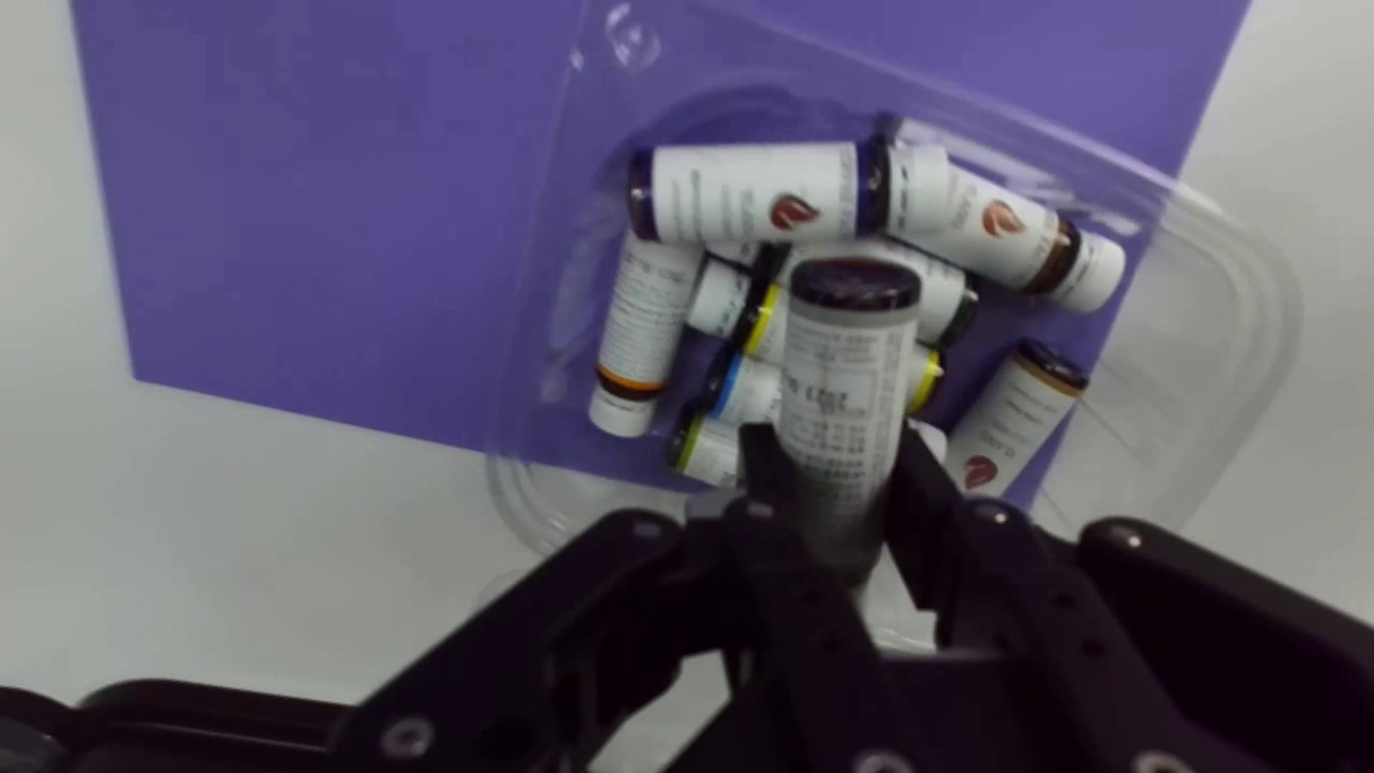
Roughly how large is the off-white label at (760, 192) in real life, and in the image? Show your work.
Real span ≈ 5.0 cm
Edge pixels: (653, 195), (857, 191)
Span in the image = sqrt((857 - 653)^2 + (195 - 191)^2) = 204 px
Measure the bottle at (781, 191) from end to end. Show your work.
Real span ≈ 7.9 cm
Edge pixels: (627, 198), (946, 185)
Span in the image = sqrt((946 - 627)^2 + (198 - 185)^2) = 319 px
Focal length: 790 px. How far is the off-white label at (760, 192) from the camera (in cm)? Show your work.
Distance = focal length * real span / span in the image = 790 * 5.0 / 204 = 19.4 cm
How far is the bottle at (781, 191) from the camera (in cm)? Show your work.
Distance = focal length * real span / span in the image = 790 * 7.9 / 319 = 19.6 cm
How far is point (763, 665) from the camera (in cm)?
9.0
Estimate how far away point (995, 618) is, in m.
0.11
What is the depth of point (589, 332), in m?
0.27
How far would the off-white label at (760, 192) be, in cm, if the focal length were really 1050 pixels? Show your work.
Distance = focal length * real span / span in the image = 1050 * 5.0 / 204 = 25.7 cm
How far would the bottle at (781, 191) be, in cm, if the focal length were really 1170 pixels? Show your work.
Distance = focal length * real span / span in the image = 1170 * 7.9 / 319 = 29.0 cm
